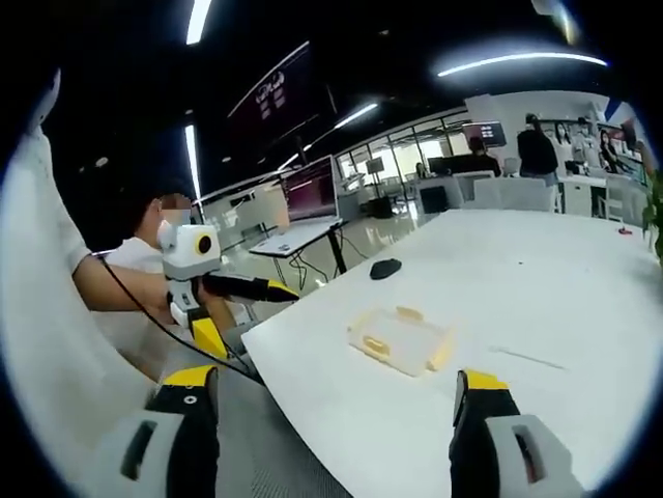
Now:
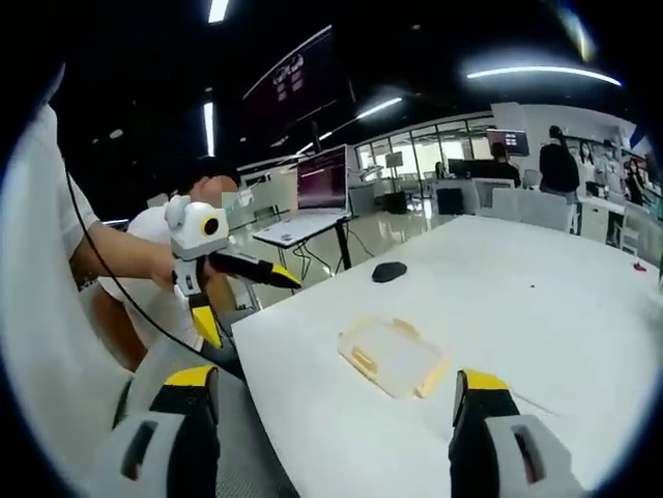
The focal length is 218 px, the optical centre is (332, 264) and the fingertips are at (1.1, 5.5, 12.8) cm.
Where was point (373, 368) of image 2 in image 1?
[385, 351]
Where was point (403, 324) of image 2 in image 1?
[406, 310]
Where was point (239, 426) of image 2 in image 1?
[265, 432]
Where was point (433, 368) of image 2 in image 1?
[441, 343]
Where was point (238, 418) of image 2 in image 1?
[264, 424]
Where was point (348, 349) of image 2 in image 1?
[359, 339]
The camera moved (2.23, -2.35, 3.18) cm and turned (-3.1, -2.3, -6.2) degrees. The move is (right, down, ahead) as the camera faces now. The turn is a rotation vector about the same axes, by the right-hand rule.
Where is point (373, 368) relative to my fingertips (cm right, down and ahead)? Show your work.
In image 1: (385, 351)
Lens distortion: too large to triangulate
Estimated depth ≈ 28.7 cm
Right of the camera ≈ 5.9 cm
Down from the camera ≈ 15.0 cm
From the fingertips = (right, down, depth) − fingertips = (5.9, 15.0, 28.7) − (1.1, 5.5, 12.8) = (4.8, 9.5, 15.9) cm
If I closed now, would that point be between the fingertips? no
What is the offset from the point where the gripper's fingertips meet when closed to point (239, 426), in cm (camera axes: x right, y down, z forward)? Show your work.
In image 1: (265, 432)
Lens distortion: too large to triangulate
Estimated depth ≈ 22.5 cm
Right of the camera ≈ -13.2 cm
Down from the camera ≈ 22.9 cm
From the fingertips = (right, down, depth) − fingertips = (-13.2, 22.9, 22.5) − (1.1, 5.5, 12.8) = (-14.3, 17.4, 9.7) cm
If I closed now, would that point be between the fingertips? no
